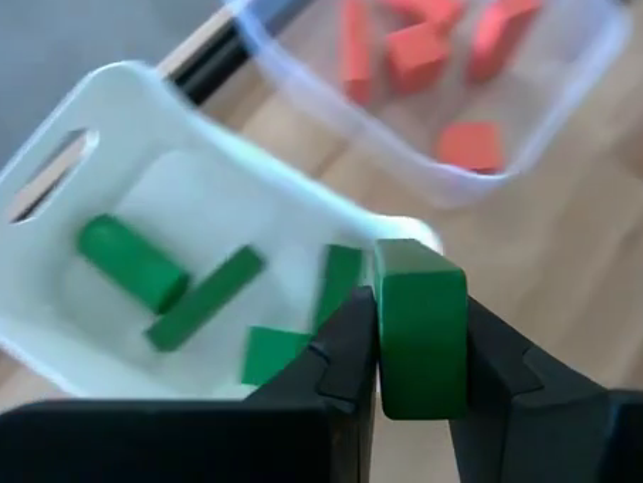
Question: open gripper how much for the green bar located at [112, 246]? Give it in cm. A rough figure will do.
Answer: About 3 cm.

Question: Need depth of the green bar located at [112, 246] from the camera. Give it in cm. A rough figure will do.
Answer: 26 cm, roughly.

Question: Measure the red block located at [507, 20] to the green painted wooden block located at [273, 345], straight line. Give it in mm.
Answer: 228 mm or so.

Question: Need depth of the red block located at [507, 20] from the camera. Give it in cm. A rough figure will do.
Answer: Roughly 27 cm.

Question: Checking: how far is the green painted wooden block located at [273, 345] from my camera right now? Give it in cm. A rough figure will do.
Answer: I'd estimate 24 cm.

